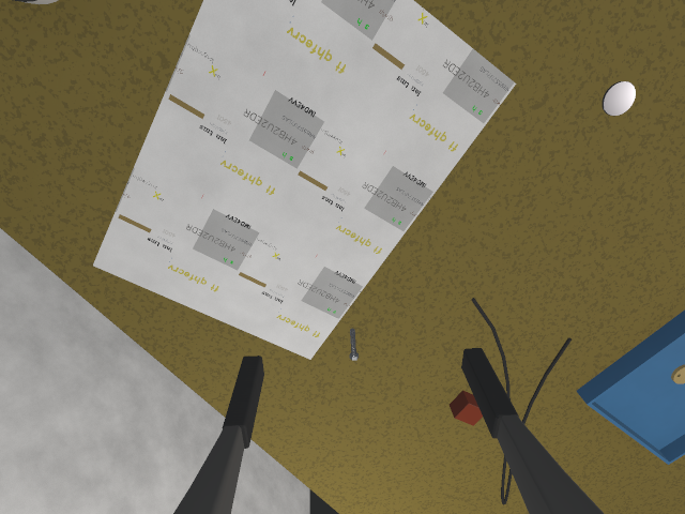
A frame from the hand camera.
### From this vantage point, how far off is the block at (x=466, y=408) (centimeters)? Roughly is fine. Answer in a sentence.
The estimated depth of the block at (x=466, y=408) from the camera is 42 cm.

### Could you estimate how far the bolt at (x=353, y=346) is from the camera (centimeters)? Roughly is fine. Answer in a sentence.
The range from the camera to the bolt at (x=353, y=346) is 39 cm.

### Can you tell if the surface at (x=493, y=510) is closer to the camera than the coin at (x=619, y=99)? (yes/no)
No.

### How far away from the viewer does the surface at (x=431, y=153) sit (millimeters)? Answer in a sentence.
The surface at (x=431, y=153) appears at a camera distance of 312 mm.

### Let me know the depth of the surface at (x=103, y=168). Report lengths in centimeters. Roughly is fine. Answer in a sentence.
The depth of the surface at (x=103, y=168) is 30 cm.

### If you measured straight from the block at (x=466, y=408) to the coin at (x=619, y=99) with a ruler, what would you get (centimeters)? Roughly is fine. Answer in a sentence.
The direct distance between the block at (x=466, y=408) and the coin at (x=619, y=99) works out to 31 cm.

